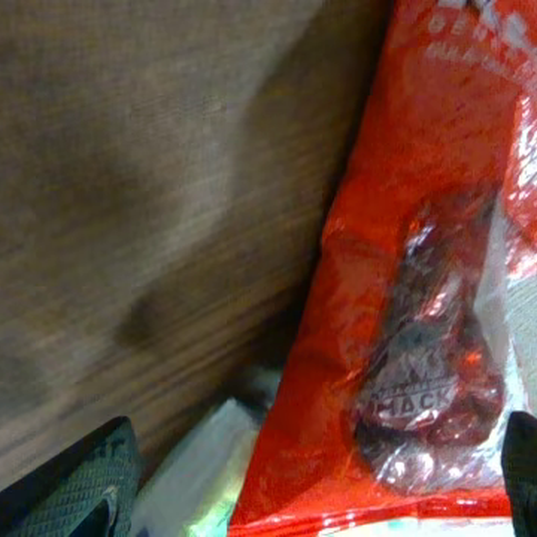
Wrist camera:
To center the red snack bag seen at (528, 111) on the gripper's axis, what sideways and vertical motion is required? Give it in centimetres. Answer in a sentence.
Move 4.8 cm to the right and 5.6 cm up to align with the red snack bag.
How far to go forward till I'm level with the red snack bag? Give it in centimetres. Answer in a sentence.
I'd say 4.6 cm.
